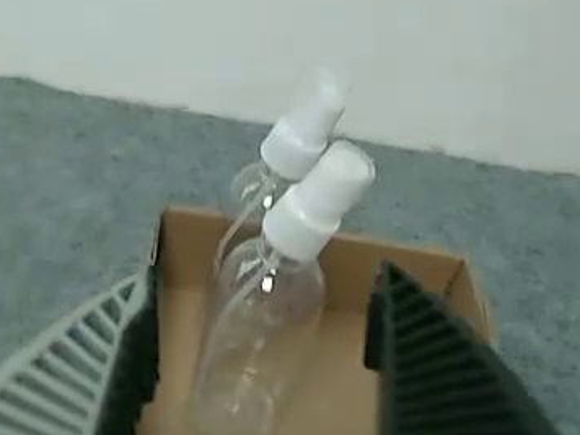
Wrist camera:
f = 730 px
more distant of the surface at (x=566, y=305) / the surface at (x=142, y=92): The surface at (x=142, y=92)
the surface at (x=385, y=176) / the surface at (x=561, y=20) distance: 15.6 cm
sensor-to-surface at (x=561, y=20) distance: 49.5 cm
